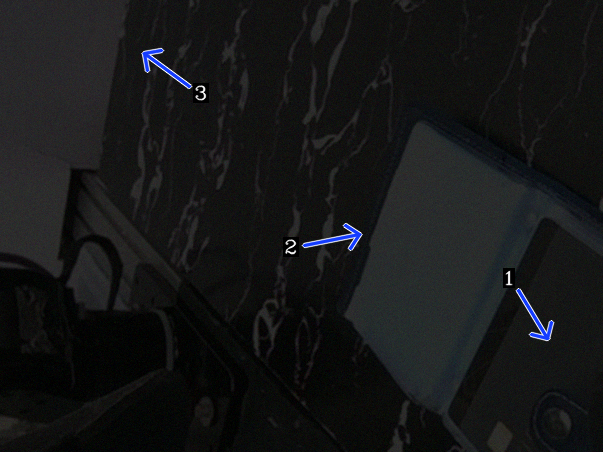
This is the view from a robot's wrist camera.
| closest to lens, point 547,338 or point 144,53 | point 547,338 |
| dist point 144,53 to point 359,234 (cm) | 36.5 |
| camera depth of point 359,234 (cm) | 35.3 |
